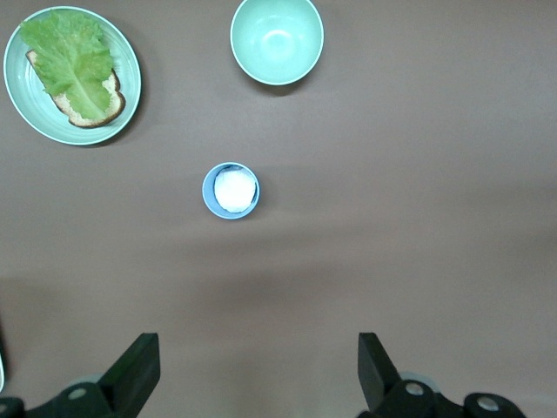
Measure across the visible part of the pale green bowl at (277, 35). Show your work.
Real size: about 13.7 cm
Opposite edges: (231, 42), (323, 42)
Apparent size = 323 - 231 = 92 px
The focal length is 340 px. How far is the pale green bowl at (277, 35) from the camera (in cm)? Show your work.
Depth = focal length * real size / apparent size = 340 * 13.7 / 92 = 50.6 cm
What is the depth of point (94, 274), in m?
0.58
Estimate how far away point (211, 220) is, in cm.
57.6
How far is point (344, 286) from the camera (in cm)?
60.7
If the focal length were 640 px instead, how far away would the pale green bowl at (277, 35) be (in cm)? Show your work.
Depth = focal length * real size / apparent size = 640 * 13.7 / 92 = 95.3 cm
